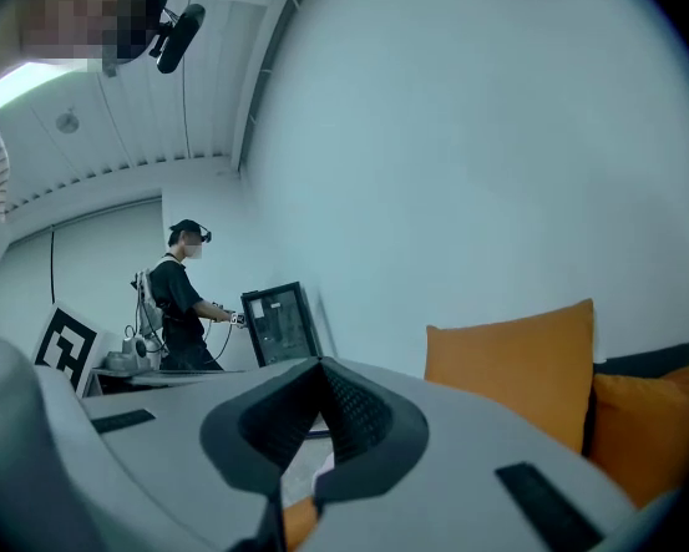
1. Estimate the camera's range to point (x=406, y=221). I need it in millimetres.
565 mm.
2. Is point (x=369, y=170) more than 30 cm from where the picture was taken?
Yes.
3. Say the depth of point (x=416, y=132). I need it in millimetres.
444 mm.
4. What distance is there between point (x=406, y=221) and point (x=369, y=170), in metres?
0.242 m.
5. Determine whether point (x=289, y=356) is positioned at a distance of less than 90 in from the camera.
Yes.
